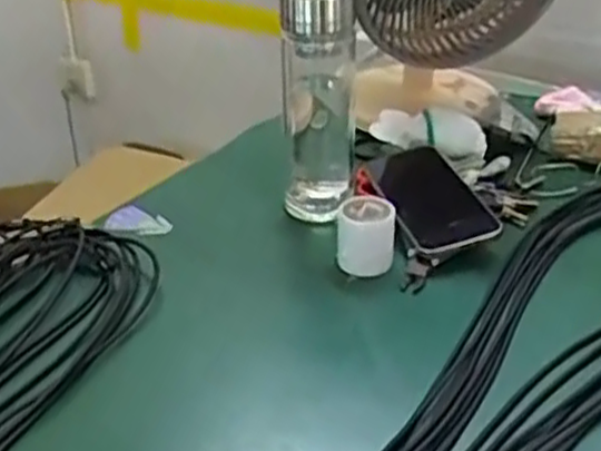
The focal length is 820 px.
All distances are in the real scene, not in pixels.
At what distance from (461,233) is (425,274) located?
4.8cm

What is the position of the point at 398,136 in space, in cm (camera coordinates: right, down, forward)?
(10.1, -9.2, 84.4)

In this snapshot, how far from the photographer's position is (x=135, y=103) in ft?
5.29

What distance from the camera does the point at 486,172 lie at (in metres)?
0.77

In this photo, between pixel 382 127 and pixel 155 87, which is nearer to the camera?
pixel 382 127

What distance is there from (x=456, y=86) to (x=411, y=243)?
230 mm

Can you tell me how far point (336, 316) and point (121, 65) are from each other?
109.4cm

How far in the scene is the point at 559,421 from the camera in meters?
0.53

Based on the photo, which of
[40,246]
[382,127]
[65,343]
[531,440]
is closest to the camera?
[531,440]

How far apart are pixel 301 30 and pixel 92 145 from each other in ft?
3.67

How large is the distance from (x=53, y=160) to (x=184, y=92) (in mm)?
425

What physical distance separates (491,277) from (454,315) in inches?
2.40

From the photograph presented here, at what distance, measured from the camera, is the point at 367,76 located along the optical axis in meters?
0.98

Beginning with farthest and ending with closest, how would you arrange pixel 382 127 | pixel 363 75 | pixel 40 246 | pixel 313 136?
pixel 363 75, pixel 382 127, pixel 313 136, pixel 40 246

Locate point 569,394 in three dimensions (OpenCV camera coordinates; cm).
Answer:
(18.0, 11.4, 55.3)

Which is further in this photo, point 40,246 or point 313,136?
point 313,136

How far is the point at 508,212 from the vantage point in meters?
0.74

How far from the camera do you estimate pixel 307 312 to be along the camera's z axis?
2.112 ft

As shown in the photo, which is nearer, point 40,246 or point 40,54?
point 40,246

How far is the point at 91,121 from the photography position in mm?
1663

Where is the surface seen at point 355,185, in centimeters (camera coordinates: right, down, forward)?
(5.2, -3.8, 77.6)

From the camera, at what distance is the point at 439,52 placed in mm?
819

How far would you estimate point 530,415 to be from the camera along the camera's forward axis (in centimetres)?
53.9
